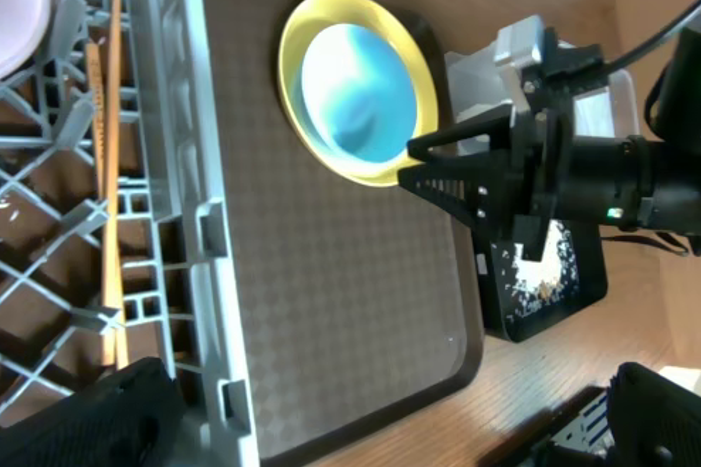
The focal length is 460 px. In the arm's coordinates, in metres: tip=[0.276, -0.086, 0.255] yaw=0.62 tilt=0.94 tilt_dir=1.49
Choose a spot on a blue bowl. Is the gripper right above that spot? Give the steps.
Blue bowl: pixel (356, 84)
Where the gripper would land: (119, 338)
Offset right in the image ≈ 0.179 m
Offset up in the image ≈ 0.232 m
Image right, in the arm's axes = (cos(yaw), sin(yaw)) = (cos(0.62), sin(0.62)) = (0.814, 0.581)
Image up, in the arm's axes = (-sin(yaw), cos(yaw)) = (-0.581, 0.814)
Move = offset right · image right + offset up · image up = 0.179 · (0.814, 0.581) + 0.232 · (-0.581, 0.814) = (0.011, 0.293) m
Target = tip + move = (0.276, -0.086) + (0.011, 0.293) = (0.287, 0.207) m
Distance to move = √(0.011² + 0.293²) = 0.293 m
Lined up (within 0.02 m)? 0.293 ≥ 0.02, so no
